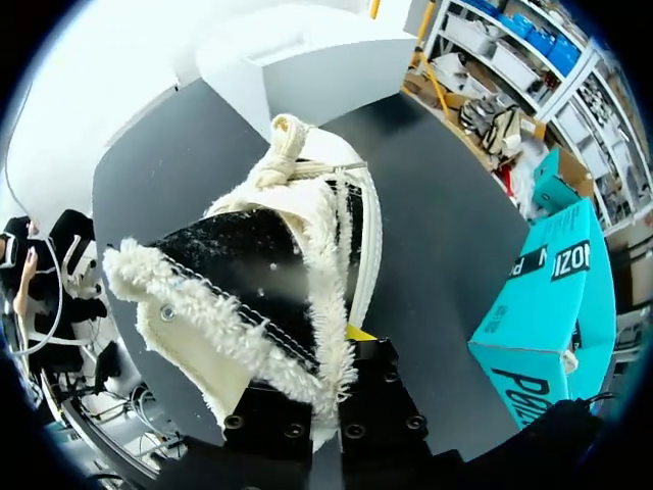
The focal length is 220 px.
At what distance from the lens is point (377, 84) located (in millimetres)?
290

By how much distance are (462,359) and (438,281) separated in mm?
120

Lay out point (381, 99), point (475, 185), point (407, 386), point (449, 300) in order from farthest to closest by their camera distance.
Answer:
point (381, 99) > point (475, 185) > point (449, 300) > point (407, 386)

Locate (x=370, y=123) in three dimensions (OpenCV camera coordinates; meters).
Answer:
(0.072, -0.199, 0.315)

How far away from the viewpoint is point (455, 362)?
0.216 meters

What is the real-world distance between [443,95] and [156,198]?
2.086 metres

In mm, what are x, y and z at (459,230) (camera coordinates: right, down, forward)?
(190, -18, 269)

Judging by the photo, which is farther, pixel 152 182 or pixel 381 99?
pixel 381 99

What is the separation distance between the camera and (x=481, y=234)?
27.0 cm

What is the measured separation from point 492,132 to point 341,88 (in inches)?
53.37

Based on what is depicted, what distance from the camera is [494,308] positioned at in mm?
226

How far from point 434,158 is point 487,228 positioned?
5.59 inches

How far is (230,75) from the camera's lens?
220 millimetres

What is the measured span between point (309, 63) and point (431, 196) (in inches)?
9.45

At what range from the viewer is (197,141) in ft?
0.957

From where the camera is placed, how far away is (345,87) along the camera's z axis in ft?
0.843

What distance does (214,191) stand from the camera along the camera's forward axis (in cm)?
26.6

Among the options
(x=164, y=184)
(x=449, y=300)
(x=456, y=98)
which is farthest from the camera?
(x=456, y=98)

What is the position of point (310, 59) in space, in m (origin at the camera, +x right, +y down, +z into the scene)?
(-0.019, -0.207, 0.178)

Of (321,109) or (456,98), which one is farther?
(456,98)

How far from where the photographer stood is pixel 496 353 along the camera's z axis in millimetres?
169

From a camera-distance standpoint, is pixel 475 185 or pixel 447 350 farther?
pixel 475 185

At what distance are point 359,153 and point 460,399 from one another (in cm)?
39.1
